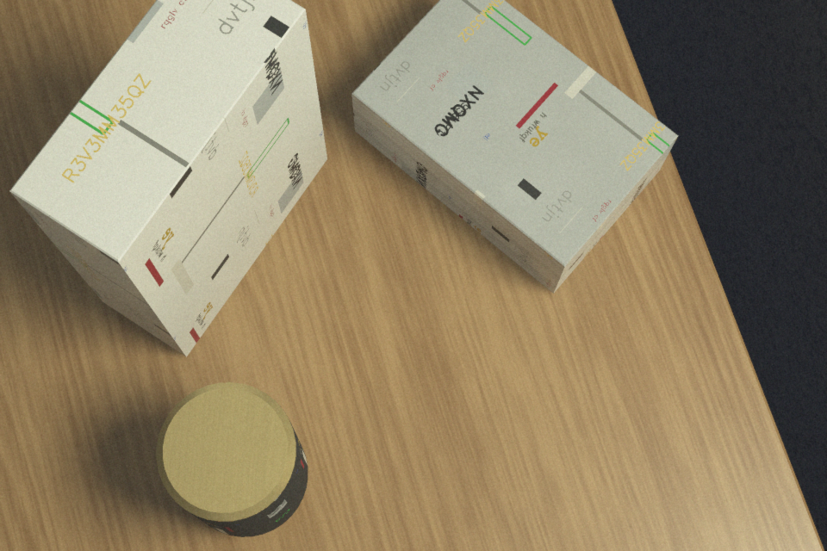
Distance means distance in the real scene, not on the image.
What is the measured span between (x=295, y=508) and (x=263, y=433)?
10.0 centimetres

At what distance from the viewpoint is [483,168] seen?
2.728 ft

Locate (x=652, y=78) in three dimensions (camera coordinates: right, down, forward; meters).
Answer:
(0.241, -0.198, 1.415)

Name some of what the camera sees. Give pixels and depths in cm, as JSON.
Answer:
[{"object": "can", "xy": [233, 459], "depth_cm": 74.0}]

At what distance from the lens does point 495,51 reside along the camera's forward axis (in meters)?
0.851

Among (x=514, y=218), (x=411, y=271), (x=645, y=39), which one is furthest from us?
(x=645, y=39)

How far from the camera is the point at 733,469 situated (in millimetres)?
851

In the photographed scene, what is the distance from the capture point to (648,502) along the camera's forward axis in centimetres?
84.5

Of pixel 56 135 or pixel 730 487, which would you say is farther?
pixel 730 487

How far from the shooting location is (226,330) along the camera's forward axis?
87.1 cm

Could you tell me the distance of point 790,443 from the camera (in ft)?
4.371

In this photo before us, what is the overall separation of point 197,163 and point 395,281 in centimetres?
23.1

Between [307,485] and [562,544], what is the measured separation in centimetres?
15.7

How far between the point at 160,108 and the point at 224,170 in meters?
0.057

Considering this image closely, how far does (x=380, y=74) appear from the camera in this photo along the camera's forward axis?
84.6cm

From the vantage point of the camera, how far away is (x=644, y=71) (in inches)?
56.41

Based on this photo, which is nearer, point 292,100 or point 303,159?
point 292,100

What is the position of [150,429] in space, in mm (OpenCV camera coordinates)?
(-160, 93, 854)
